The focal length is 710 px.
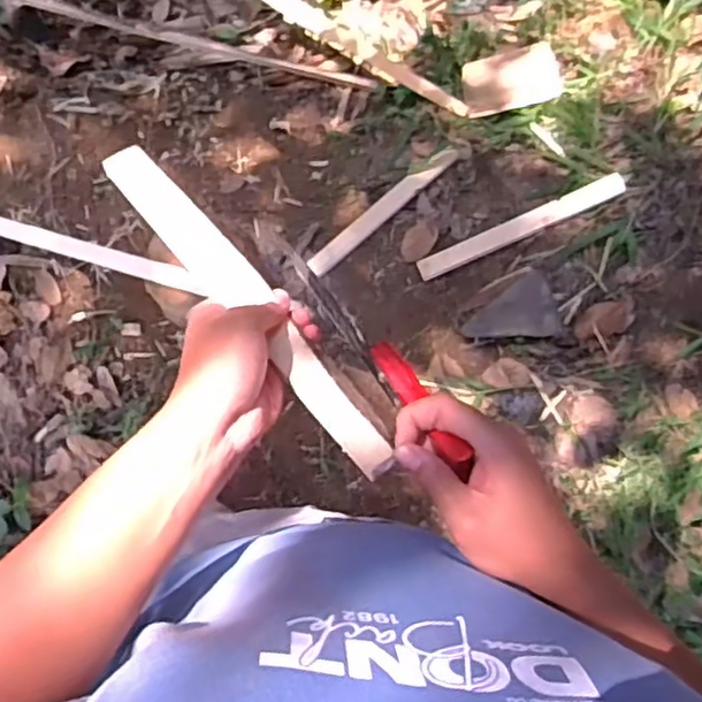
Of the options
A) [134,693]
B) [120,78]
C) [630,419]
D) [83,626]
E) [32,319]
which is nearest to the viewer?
[134,693]

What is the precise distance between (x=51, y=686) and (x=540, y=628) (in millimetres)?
274

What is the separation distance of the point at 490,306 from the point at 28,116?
102.3 cm

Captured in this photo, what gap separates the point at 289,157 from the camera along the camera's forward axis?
4.759ft

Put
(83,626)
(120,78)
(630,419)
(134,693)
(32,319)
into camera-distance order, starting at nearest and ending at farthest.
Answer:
1. (134,693)
2. (83,626)
3. (630,419)
4. (32,319)
5. (120,78)

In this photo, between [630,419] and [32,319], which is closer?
[630,419]

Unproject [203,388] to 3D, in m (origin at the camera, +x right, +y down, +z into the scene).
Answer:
(-0.096, 0.024, 0.460)

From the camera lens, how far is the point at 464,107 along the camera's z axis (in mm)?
1455

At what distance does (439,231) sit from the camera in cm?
137.2

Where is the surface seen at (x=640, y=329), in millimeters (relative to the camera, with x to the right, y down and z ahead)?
(508, -37, 1248)

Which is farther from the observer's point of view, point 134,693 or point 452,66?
point 452,66

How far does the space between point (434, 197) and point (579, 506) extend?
650 mm

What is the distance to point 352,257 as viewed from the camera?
1392mm

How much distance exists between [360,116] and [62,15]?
76.1cm

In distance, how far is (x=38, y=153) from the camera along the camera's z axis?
1.479m

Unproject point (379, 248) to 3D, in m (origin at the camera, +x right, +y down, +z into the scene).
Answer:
(0.055, -0.201, 1.388)

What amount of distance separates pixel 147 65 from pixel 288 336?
134.6cm

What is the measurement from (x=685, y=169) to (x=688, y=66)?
0.200 m

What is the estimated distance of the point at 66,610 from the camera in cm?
41.6

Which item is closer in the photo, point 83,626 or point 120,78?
point 83,626

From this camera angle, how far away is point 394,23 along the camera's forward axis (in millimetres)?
1639

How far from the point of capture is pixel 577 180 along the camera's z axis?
1309 mm

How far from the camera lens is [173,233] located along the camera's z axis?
1.978ft
